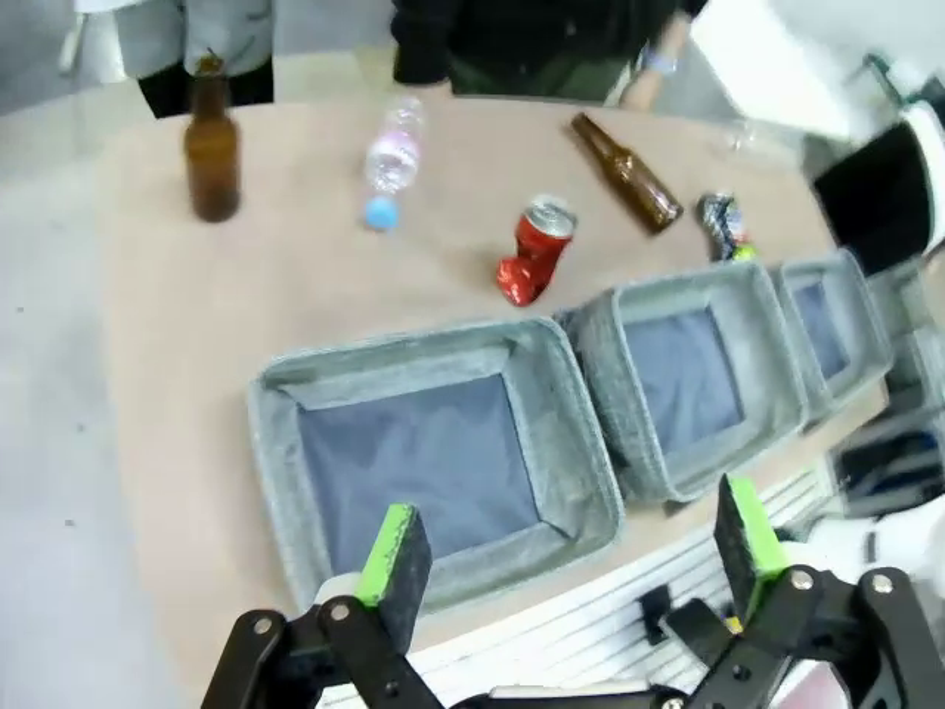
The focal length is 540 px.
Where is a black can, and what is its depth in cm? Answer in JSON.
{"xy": [721, 226], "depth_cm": 70.3}
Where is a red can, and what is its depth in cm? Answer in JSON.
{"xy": [532, 251], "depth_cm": 49.2}
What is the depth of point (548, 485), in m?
0.51
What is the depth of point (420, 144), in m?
0.59
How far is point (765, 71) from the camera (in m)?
1.03
